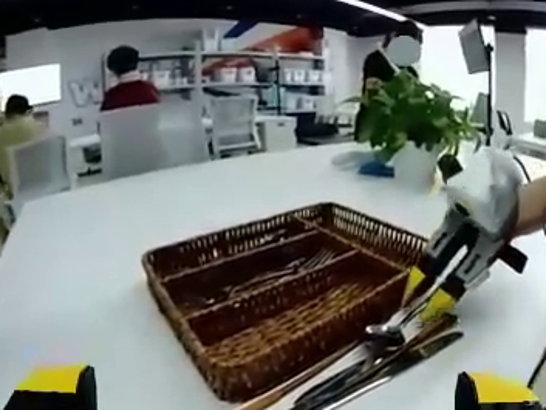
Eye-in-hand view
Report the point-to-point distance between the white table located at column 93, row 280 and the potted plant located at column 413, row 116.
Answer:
0.802 metres.
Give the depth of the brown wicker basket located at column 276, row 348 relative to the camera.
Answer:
0.262 metres.
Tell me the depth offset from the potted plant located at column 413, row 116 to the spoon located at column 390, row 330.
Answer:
-0.453 metres.
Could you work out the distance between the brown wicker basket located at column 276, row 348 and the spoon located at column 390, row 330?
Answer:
0.137 metres.
